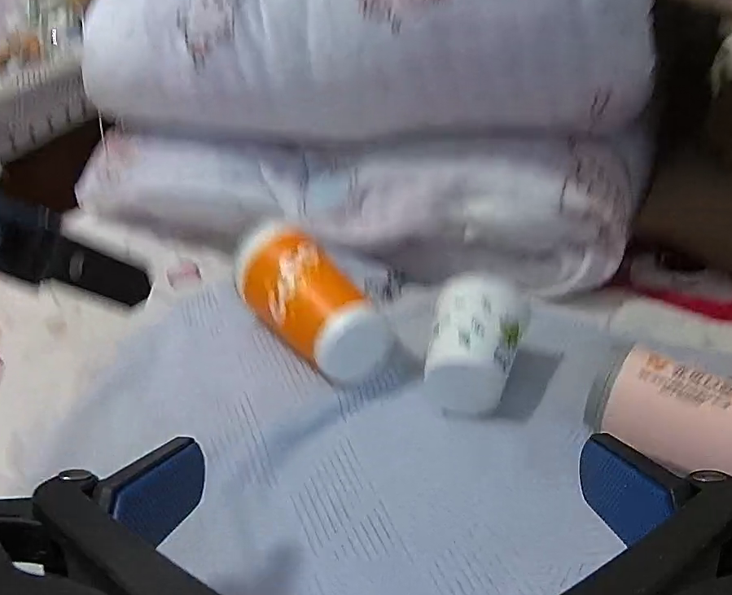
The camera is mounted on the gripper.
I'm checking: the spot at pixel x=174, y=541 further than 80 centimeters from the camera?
no
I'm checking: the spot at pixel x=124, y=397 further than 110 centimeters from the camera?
no
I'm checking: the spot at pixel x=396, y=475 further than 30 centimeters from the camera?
yes
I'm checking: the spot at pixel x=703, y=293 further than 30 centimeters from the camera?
yes
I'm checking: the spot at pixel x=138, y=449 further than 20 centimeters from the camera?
yes
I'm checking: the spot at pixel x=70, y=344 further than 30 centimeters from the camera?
yes
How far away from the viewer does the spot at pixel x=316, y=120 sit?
The camera is 55.4 centimeters from the spot at pixel x=316, y=120.
